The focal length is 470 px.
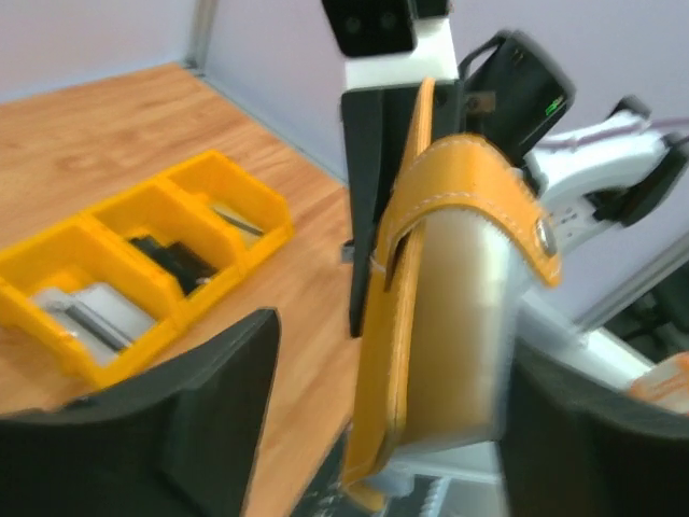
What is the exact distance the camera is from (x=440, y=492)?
59.1cm

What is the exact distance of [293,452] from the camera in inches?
22.00

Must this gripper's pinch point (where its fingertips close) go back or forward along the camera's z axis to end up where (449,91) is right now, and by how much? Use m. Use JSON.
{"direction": "forward", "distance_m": 0.061}

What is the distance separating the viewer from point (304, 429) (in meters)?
0.582

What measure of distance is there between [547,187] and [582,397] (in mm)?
329

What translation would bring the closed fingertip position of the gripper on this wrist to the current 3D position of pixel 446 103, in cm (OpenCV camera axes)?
(3.7, -9.0, 6.1)

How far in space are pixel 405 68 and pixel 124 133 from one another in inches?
27.81

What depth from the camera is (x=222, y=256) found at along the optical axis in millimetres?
662

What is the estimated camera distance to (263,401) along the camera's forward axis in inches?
5.33

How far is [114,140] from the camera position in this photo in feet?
2.572

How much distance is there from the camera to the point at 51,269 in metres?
0.574

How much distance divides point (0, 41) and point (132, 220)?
330mm

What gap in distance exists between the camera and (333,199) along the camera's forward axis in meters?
0.907

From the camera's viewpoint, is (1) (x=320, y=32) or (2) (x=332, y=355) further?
(1) (x=320, y=32)

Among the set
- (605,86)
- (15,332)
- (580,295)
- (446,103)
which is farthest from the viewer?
(580,295)

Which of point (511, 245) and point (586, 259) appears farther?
point (586, 259)

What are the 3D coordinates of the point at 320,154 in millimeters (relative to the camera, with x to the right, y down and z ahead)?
(-52, -230, 1042)

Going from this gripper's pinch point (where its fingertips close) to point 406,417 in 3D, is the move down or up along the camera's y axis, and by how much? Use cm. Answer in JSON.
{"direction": "down", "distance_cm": 1.9}

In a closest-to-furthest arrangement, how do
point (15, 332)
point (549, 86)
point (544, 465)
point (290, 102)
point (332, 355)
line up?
point (544, 465)
point (549, 86)
point (15, 332)
point (332, 355)
point (290, 102)

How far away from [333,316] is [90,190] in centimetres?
39.9

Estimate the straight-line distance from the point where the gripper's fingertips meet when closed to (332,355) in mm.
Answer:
535

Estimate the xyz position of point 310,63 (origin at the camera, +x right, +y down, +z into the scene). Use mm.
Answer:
(-67, -396, 951)

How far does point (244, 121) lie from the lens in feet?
3.151

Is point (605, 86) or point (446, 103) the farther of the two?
point (605, 86)

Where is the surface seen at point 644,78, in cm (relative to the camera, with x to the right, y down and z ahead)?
(46.5, -28.0, 68.6)

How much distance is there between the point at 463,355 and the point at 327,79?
92.5 cm

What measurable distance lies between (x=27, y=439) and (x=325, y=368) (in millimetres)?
619
